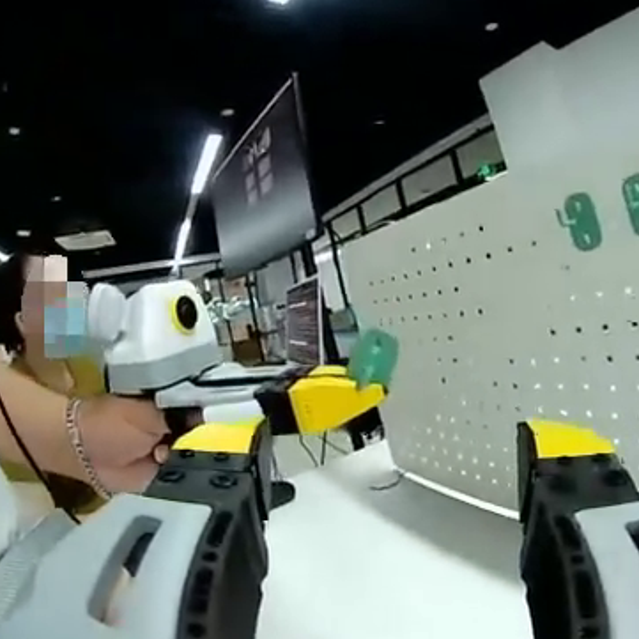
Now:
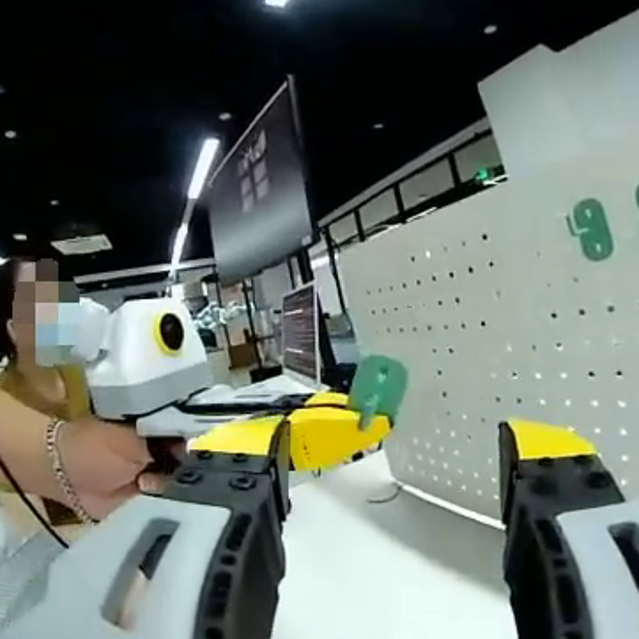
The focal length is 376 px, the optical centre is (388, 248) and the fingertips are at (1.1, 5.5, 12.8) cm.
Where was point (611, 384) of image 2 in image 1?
[602, 369]
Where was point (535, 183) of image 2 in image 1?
[527, 177]
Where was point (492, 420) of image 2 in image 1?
[492, 405]
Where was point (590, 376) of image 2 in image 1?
[582, 361]
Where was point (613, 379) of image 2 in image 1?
[603, 364]
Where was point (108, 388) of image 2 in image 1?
[127, 365]
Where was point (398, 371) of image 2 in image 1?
[390, 343]
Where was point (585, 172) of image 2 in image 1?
[572, 167]
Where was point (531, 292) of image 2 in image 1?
[525, 281]
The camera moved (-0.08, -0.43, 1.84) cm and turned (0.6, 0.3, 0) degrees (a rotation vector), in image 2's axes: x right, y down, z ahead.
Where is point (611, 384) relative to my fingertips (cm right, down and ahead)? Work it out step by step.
In image 1: (602, 369)
Lens distortion: too large to triangulate
Depth by eye ≈ 23.7 cm
Right of the camera ≈ 17.1 cm
Down from the camera ≈ 10.5 cm
Offset = (right, down, depth) − fingertips = (17.1, 10.5, 23.7) − (1.1, 5.5, 12.8) = (16.0, 5.0, 10.9) cm
Is that point where the fingertips would close? no
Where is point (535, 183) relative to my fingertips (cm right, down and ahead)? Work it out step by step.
In image 1: (527, 177)
Lens distortion: small
Corrected for the turn = (527, 177) rotated by (-0.6, -0.3, 0) degrees = (525, 181)
Disparity in x = 525 − 535 = -10 px
Pixels from centre = 525 − 388 = 137 px
Depth = (focal length × move right − pixels from centre × move ahead) ÷ disparity = (376 × (-0.08) − 137 × 1.84) ÷ (-10) = (-30.08 − 252.08) ÷ (-10) = -282.16 ÷ (-10) = 28.2 cm
Right of the camera ≈ 11.8 cm
Down from the camera ≈ -5.2 cm
Offset = (right, down, depth) − fingertips = (11.8, -5.2, 28.2) − (1.1, 5.5, 12.8) = (10.7, -10.7, 15.4) cm
Is that point where the fingertips would close? no
